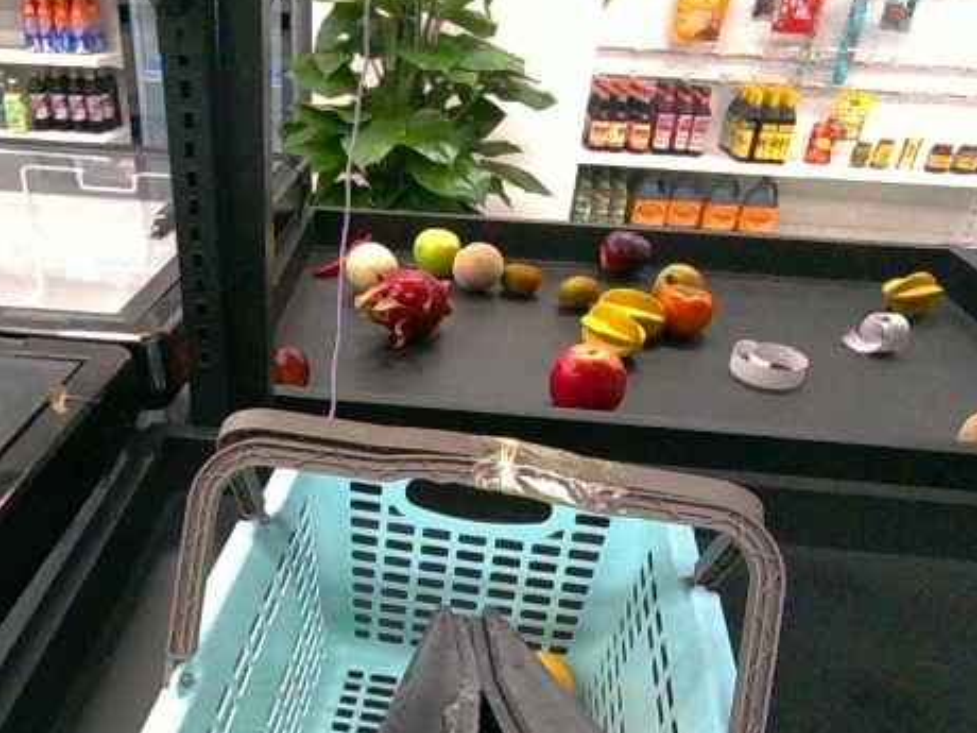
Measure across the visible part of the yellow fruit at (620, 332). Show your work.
True size ≈ 9.2 cm
Endpoints: (586, 318), (642, 342)
Apparent size = √((642 − 586)² + (342 − 318)²) = 61 px
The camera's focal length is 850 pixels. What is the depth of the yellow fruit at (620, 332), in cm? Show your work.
Distance = focal length × true size / apparent size = 850 × 9.2 / 61 = 128.2 cm
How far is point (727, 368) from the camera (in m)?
1.256
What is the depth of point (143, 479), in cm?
83.1
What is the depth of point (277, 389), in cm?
97.1
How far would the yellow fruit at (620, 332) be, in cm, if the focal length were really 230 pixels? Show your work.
Distance = focal length × true size / apparent size = 230 × 9.2 / 61 = 34.7 cm
